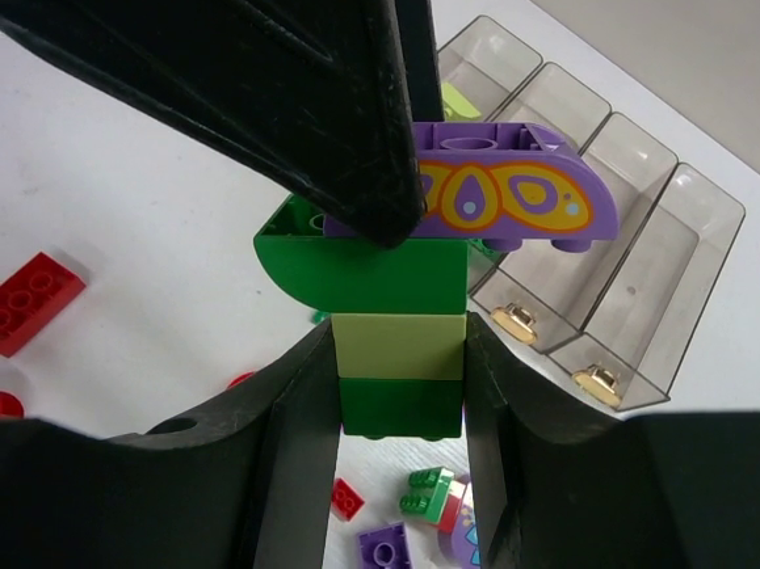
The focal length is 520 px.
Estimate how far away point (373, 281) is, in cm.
11.8
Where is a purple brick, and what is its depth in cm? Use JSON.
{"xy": [383, 548], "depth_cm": 33.3}
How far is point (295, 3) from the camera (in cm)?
8.2
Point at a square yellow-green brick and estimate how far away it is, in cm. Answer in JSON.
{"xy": [377, 345], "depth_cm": 12.7}
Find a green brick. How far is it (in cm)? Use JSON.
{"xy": [403, 408], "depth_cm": 13.7}
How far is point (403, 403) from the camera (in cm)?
13.6
